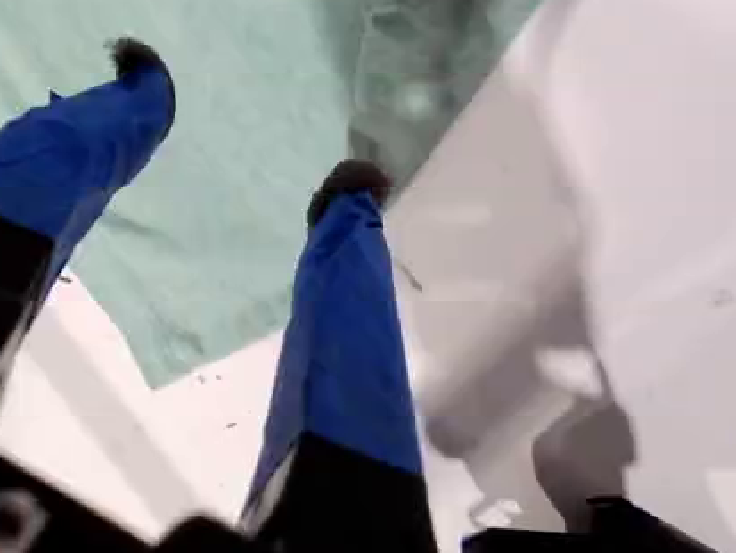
what is distance of point <168, 223> to the camera
Report lengths in millimeters. Use a full sentence.
=> The distance between the lens and point <168, 223> is 323 millimeters.
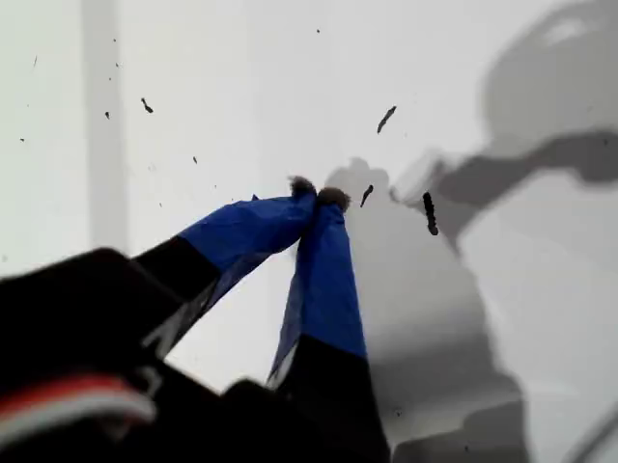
what is distance of point <439, 321> to the camera
Report lengths in millimeters. Use a full sentence.
=> The distance between the lens and point <439, 321> is 178 millimeters.
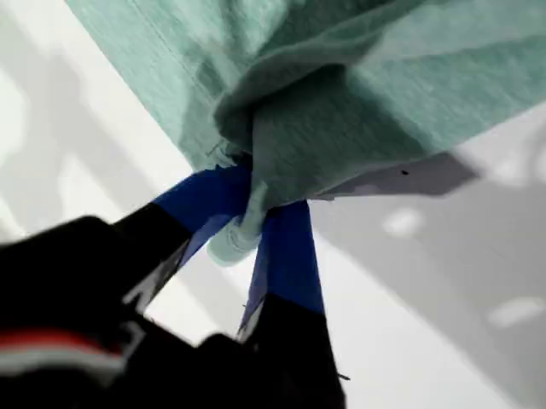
what is distance of point <393, 371> to the camera
Report lengths in millimeters. Use a full sentence.
=> The distance between the lens and point <393, 371> is 169 millimeters.
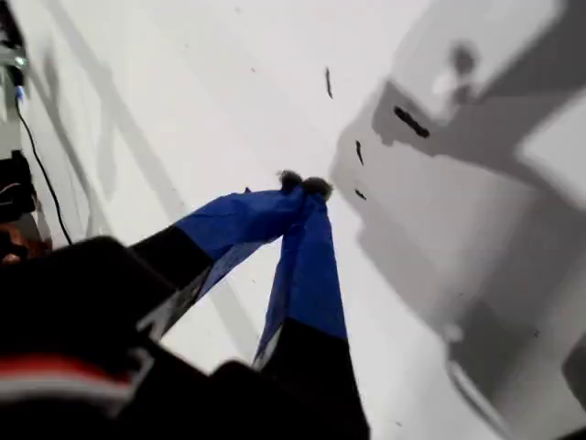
what is distance of point <455, 294> to the camera
Report lengths in millimeters. Use a full sentence.
=> The distance between the lens and point <455, 294> is 155 millimeters.
